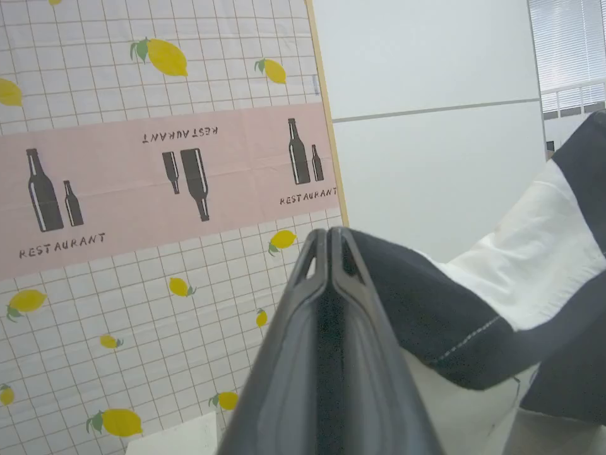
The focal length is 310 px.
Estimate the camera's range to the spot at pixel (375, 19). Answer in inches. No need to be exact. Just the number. 43
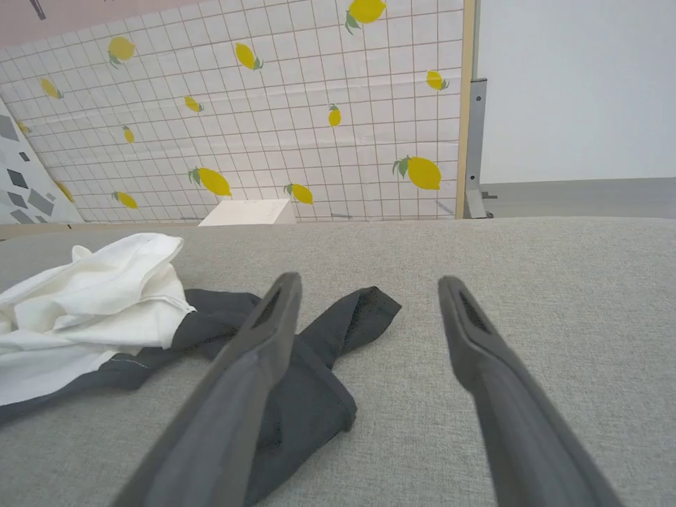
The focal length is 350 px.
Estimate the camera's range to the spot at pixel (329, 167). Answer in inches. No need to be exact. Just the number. 35
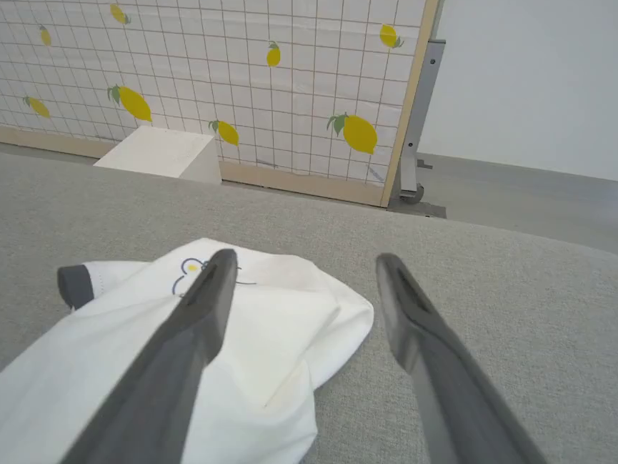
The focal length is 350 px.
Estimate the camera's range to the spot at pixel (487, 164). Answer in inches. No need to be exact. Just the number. 40
